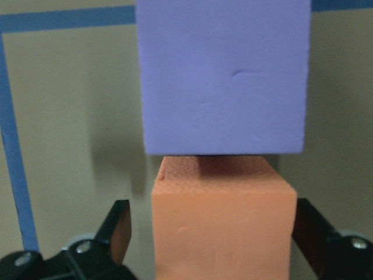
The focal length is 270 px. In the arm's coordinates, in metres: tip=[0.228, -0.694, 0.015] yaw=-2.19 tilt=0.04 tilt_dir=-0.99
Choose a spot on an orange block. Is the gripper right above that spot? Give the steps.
Orange block: pixel (221, 221)
Where the gripper would land: (210, 205)
Gap right in the picture ≈ 0.002 m
Gap up in the picture ≈ 0.013 m, after correcting for the viewing angle (in raw pixels, the point is below the landing spot)
Picture right, in the arm's axes = (cos(yaw), sin(yaw)) = (cos(-2.19), sin(-2.19)) = (-0.580, -0.814)
Picture up, in the arm's axes = (-sin(yaw), cos(yaw)) = (0.814, -0.580)
Move = gap right × picture right + gap up × picture up = 0.002 × (-0.580, -0.814) + 0.013 × (0.814, -0.580) = (0.009, -0.009) m
Target = tip + move = (0.228, -0.694) + (0.009, -0.009) = (0.237, -0.703) m
Distance to move = √(0.009² + (-0.009)²) = 0.013 m
Lined up (within 0.02 m)? 0.013 < 0.02, so yes
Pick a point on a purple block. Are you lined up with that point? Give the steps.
Purple block: pixel (224, 76)
Where the gripper would land: (210, 205)
Gap right in the picture ≈ 0.003 m
Gap up in the picture ≈ 0.071 m
Picture right, in the arm's axes = (cos(yaw), sin(yaw)) = (cos(-2.19), sin(-2.19)) = (-0.580, -0.814)
Picture up, in the arm's axes = (-sin(yaw), cos(yaw)) = (0.814, -0.580)
Move = gap right × picture right + gap up × picture up = 0.003 × (-0.580, -0.814) + 0.071 × (0.814, -0.580) = (0.056, -0.044) m
Target = tip + move = (0.228, -0.694) + (0.056, -0.044) = (0.284, -0.738) m
Distance to move = √(0.056² + (-0.044)²) = 0.071 m
Lined up (within 0.02 m)? 0.071 ≥ 0.02, so no
